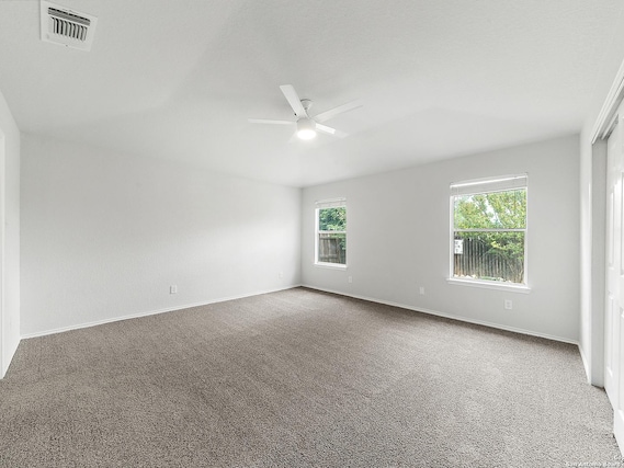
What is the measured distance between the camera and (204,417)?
1.94 meters

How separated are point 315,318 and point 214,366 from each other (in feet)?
5.86

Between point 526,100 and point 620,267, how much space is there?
154cm

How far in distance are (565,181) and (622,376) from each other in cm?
236

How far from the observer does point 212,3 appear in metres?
1.58

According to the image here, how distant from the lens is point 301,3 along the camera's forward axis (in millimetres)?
1557

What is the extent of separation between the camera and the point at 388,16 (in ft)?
5.32

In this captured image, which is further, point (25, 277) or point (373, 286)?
point (373, 286)

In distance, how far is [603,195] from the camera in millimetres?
2305

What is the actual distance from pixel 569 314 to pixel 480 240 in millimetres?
1237

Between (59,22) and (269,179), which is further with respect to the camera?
(269,179)

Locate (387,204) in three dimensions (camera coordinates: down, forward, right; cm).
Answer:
(-52, 502, 132)

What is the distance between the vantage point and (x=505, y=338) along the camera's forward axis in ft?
11.2

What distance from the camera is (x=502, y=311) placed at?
3.74 metres

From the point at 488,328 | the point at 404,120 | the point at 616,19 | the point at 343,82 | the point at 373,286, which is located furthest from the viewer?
the point at 373,286

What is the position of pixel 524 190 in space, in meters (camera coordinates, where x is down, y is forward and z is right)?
(-0.56, 3.65, 2.69)

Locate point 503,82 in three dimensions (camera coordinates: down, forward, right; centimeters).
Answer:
(-118, 226, 150)

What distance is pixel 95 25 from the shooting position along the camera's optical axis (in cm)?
170

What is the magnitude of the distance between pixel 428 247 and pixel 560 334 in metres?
1.83

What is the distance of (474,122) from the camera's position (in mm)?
3007

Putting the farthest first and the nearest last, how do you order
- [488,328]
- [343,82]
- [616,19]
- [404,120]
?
1. [488,328]
2. [404,120]
3. [343,82]
4. [616,19]

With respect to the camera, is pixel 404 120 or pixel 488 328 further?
pixel 488 328

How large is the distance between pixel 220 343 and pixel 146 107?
259 cm
